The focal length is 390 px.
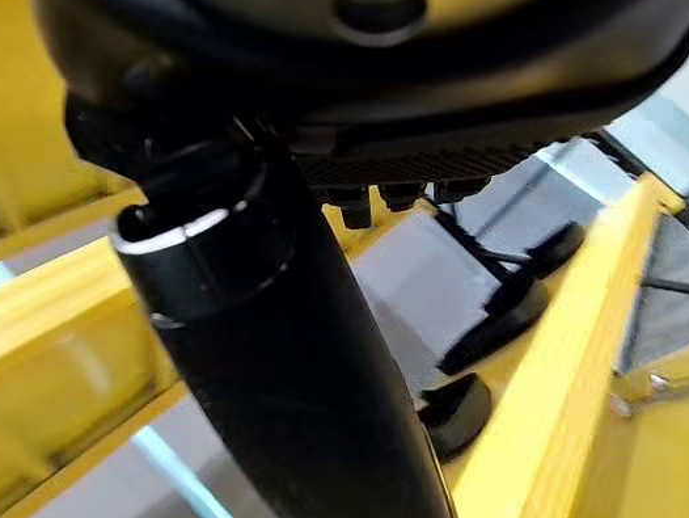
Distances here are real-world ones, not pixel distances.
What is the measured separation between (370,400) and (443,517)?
0.041 m

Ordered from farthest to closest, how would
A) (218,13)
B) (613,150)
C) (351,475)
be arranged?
(613,150) → (351,475) → (218,13)

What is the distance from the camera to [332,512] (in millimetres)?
69

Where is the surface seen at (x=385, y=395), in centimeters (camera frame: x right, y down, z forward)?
(0.7, 2.4, 6.8)

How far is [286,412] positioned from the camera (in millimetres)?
60

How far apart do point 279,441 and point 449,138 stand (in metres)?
0.054

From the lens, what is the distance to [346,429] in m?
0.063

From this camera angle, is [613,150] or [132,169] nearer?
[132,169]

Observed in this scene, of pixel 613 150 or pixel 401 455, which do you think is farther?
pixel 613 150

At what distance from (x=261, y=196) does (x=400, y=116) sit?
0.073 feet

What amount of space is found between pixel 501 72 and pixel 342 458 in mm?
62

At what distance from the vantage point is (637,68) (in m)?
0.054

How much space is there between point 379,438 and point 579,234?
0.867 metres

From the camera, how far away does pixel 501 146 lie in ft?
0.215

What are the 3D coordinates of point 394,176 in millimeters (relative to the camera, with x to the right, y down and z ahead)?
(9, -15, 74)

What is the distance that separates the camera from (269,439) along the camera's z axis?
0.062 metres

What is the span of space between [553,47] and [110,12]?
0.051m

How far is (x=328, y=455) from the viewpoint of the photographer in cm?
6.4

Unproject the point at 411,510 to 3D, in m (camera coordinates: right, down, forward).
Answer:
(0.013, 0.049, 0.074)

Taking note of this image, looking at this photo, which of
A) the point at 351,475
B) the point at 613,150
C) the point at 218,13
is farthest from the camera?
the point at 613,150

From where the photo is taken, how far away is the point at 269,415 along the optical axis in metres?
0.060

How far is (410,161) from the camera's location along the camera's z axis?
68mm

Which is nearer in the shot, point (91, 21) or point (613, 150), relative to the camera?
point (91, 21)
